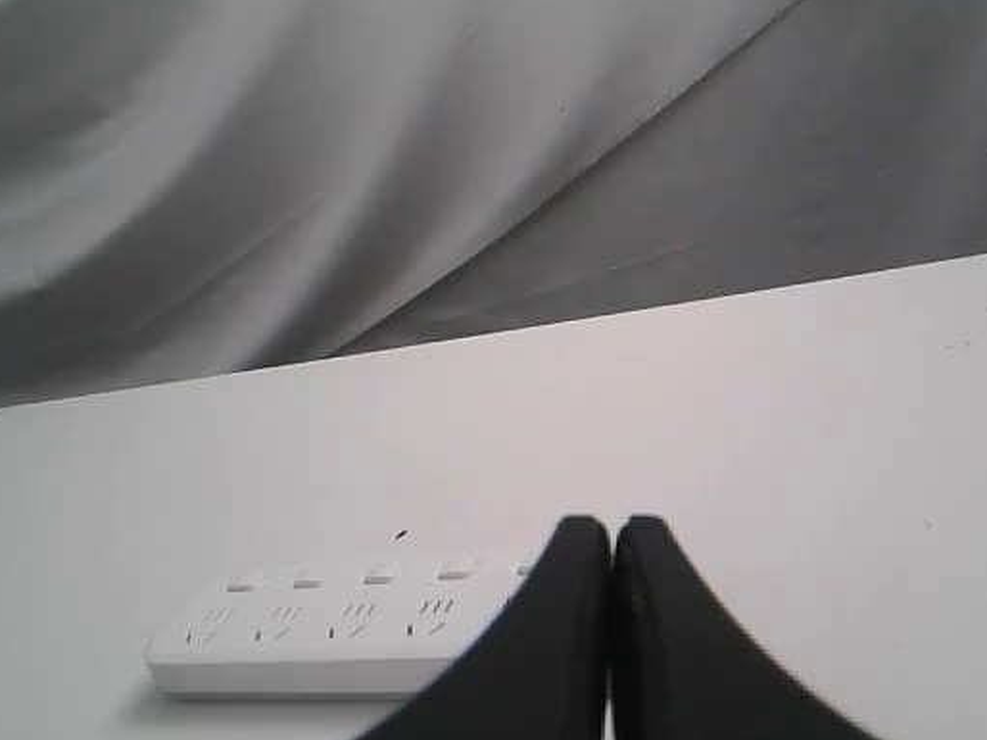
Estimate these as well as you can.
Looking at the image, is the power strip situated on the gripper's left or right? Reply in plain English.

Left!

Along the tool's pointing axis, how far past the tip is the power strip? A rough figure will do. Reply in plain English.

26 centimeters from the fingertips.

